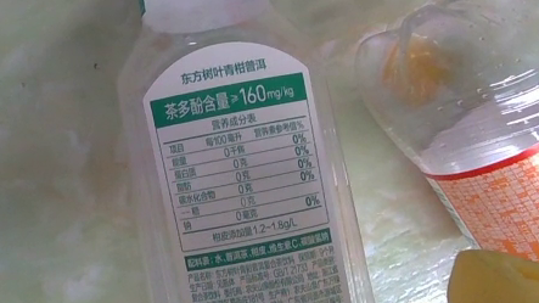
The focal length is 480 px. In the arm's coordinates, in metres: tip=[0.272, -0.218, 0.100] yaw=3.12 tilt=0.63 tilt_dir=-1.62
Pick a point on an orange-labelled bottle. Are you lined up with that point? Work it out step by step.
Orange-labelled bottle: pixel (510, 138)
Where the gripper would land if lowered vertically: (215, 226)
Gap right in the picture ≈ 0.081 m
Gap up in the picture ≈ 0.024 m
Picture right, in the arm's axes = (cos(yaw), sin(yaw)) = (cos(3.12), sin(3.12)) = (-1.000, 0.022)
Picture up, in the arm's axes = (-sin(yaw), cos(yaw)) = (-0.022, -1.000)
Move = gap right × picture right + gap up × picture up = 0.081 × (-1.000, 0.022) + 0.024 × (-0.022, -1.000) = (-0.082, -0.022) m
Target = tip + move = (0.272, -0.218) + (-0.082, -0.022) = (0.190, -0.240) m
Distance to move = √((-0.082)² + (-0.022)²) = 0.085 m
Lined up (within 0.02 m)? 0.085 ≥ 0.02, so no
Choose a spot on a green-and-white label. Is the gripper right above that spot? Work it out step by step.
Green-and-white label: pixel (230, 168)
Where the gripper would land if lowered vertically: (215, 226)
Gap right in the picture ≈ 0.004 m
Gap up in the picture ≈ 0.015 m
Picture right, in the arm's axes = (cos(yaw), sin(yaw)) = (cos(3.12), sin(3.12)) = (-1.000, 0.022)
Picture up, in the arm's axes = (-sin(yaw), cos(yaw)) = (-0.022, -1.000)
Move = gap right × picture right + gap up × picture up = 0.004 × (-1.000, 0.022) + 0.015 × (-0.022, -1.000) = (-0.004, -0.015) m
Target = tip + move = (0.272, -0.218) + (-0.004, -0.015) = (0.268, -0.233) m
Distance to move = √((-0.004)² + (-0.015)²) = 0.016 m
Lined up (within 0.02 m)? 0.016 < 0.02, so yes
